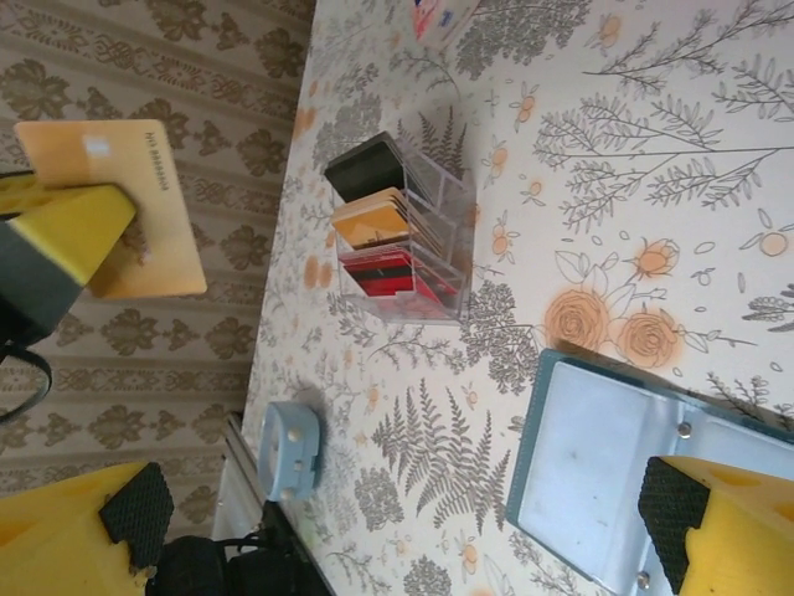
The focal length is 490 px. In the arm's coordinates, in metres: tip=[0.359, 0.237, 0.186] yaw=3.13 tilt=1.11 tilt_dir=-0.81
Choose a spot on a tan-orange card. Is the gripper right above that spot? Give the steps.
Tan-orange card: pixel (153, 261)
Spot straight below the gripper: (752, 446)
Gap right in the picture ~ -0.157 m
Gap up in the picture ~ 0.086 m
Picture right, in the arm's axes = (cos(yaw), sin(yaw)) = (cos(3.13), sin(3.13)) = (-1.000, 0.012)
Picture up, in the arm's axes = (-sin(yaw), cos(yaw)) = (-0.012, -1.000)
Move = gap right * picture right + gap up * picture up = -0.157 * (-1.000, 0.012) + 0.086 * (-0.012, -1.000) = (0.156, -0.088) m
Goal = tip + move = (0.359, 0.237) + (0.156, -0.088) = (0.515, 0.149) m
Distance to move = sqrt(0.156**2 + (-0.088)**2) = 0.179 m
Lined up (within 0.02 m)? 0.179 >= 0.02, so no
